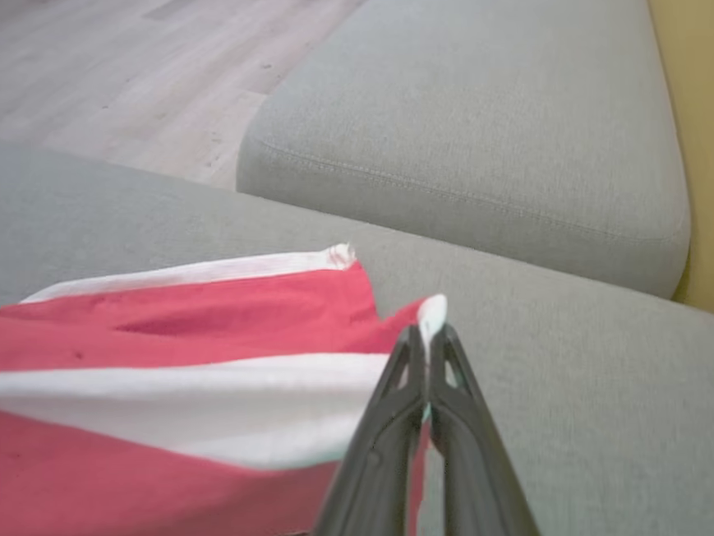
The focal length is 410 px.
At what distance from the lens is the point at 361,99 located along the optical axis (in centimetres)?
50.9

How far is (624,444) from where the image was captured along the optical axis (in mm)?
219

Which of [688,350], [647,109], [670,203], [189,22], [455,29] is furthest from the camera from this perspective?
[189,22]

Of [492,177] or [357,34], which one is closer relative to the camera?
[492,177]

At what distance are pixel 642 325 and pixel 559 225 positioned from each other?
15.7 centimetres

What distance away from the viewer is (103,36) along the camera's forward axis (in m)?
1.47

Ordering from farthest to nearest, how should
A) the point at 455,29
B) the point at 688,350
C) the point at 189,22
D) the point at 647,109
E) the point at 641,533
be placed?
the point at 189,22 → the point at 455,29 → the point at 647,109 → the point at 688,350 → the point at 641,533

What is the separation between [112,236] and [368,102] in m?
0.31

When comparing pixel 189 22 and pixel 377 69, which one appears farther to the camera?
pixel 189 22

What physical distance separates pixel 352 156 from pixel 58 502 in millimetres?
387

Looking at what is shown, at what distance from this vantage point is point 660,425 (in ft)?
0.75

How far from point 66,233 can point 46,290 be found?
0.07 metres

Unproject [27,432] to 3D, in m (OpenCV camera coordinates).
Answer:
(-0.162, 0.082, 0.214)

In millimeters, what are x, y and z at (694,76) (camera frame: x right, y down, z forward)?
(514, -297, 561)

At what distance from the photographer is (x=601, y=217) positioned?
1.334 ft

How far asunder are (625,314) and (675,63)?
0.63m

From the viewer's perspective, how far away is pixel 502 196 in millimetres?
429

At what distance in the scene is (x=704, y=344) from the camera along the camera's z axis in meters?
0.27

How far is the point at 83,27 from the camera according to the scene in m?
1.52

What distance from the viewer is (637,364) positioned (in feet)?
0.85

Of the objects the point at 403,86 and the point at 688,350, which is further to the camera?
the point at 403,86

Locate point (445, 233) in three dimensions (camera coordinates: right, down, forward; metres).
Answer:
(0.100, -0.038, 0.453)

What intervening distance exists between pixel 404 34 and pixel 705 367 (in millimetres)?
566
